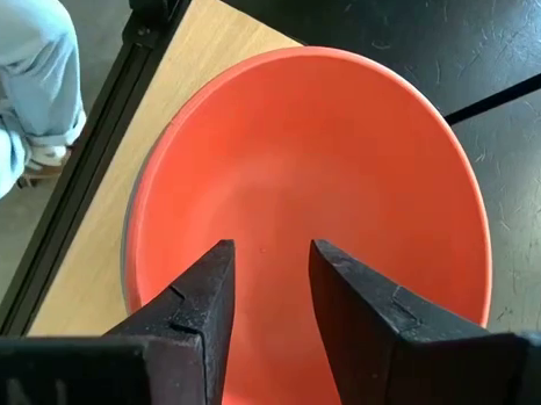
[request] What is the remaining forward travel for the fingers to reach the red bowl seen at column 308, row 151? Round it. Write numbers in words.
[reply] Seven centimetres.
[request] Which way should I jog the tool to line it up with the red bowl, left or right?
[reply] Right.
